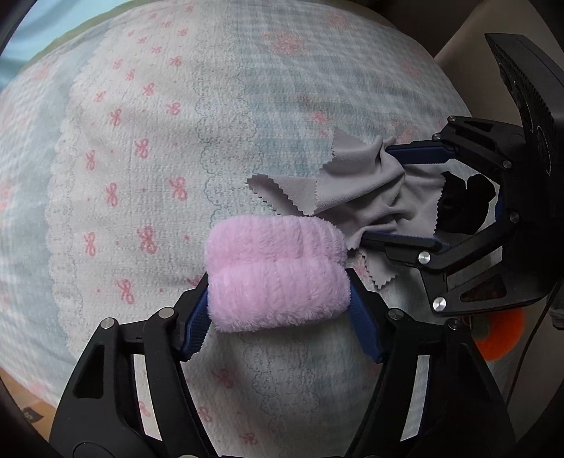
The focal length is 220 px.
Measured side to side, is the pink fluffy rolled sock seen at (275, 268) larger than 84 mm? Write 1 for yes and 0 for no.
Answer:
0
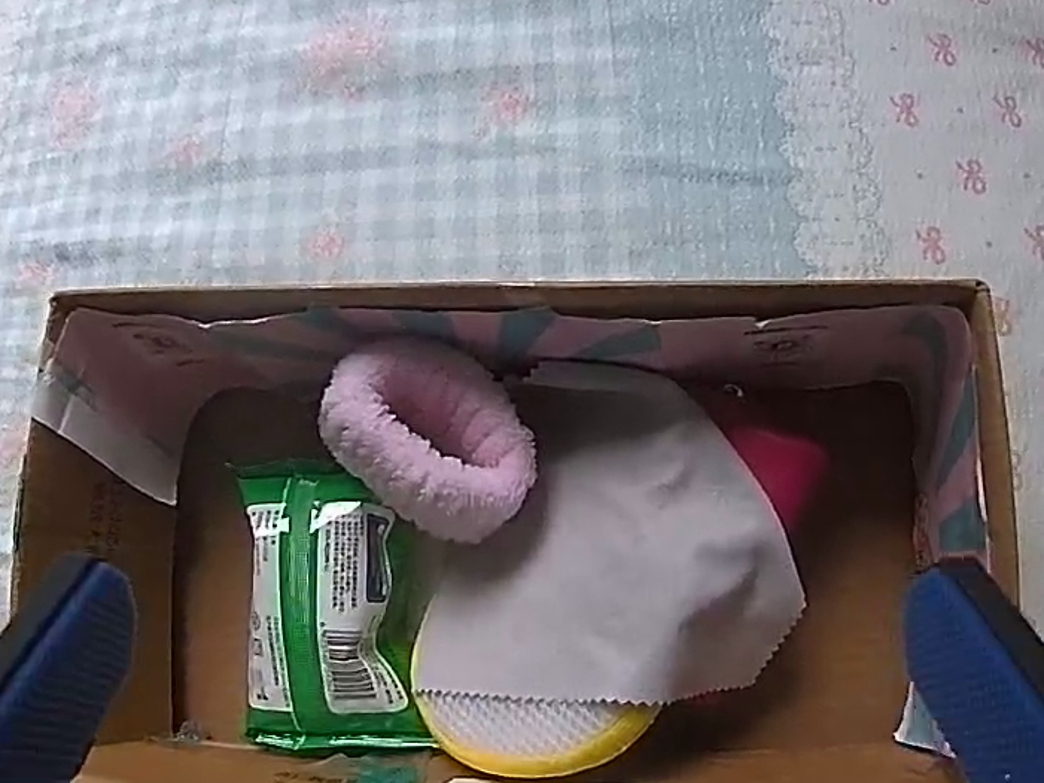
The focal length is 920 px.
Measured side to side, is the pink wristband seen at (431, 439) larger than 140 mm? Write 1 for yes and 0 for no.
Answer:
0
